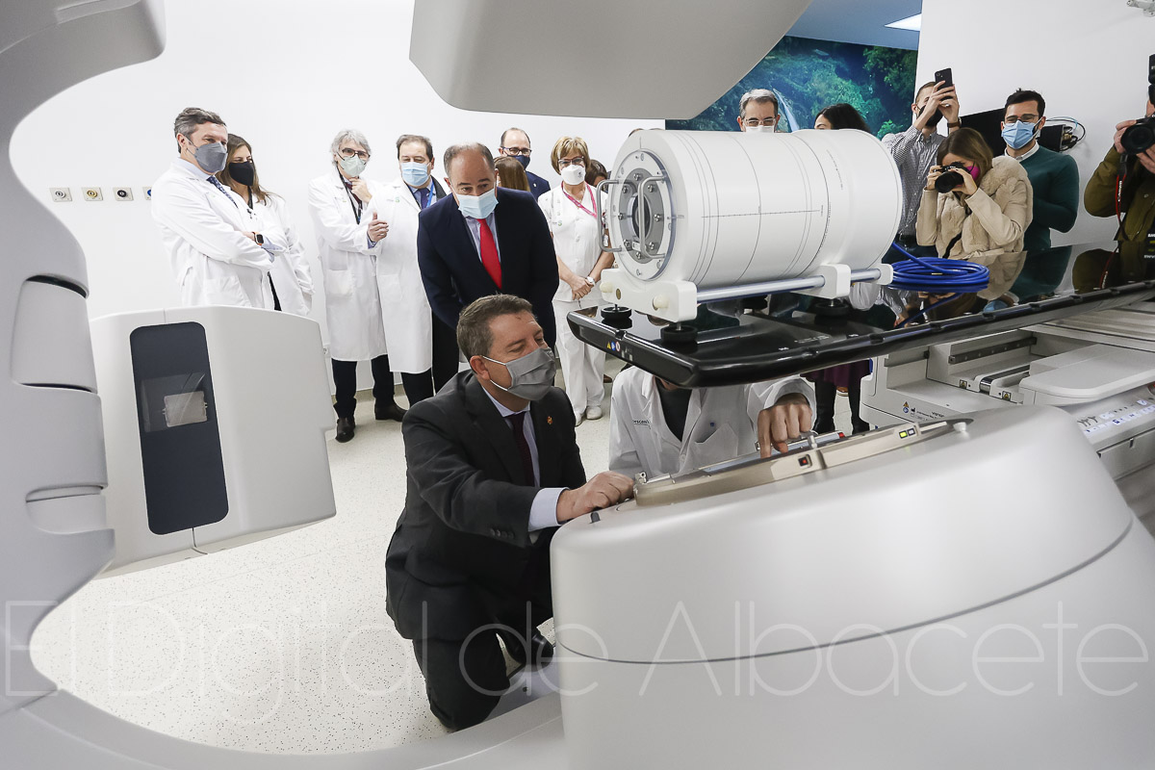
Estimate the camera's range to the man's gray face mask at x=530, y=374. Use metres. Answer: 1.871 m
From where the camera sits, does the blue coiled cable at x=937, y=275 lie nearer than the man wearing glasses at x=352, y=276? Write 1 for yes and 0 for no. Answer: 1
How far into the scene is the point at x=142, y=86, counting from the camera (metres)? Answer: 4.106 m
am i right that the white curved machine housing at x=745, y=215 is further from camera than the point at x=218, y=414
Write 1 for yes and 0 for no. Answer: 0
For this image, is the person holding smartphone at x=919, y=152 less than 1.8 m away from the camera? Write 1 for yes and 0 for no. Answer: 0
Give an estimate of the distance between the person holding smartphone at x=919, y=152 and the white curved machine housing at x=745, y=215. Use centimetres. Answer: 299.7 cm
